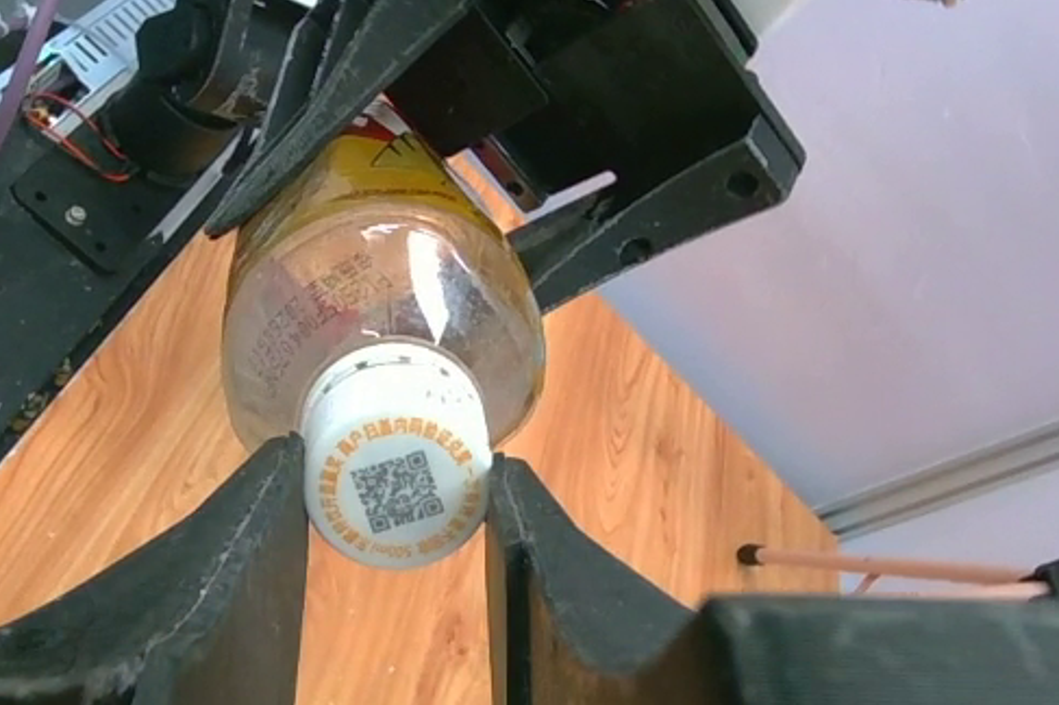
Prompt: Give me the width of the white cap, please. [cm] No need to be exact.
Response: about 3cm

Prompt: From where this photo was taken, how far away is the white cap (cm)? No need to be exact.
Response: about 14cm

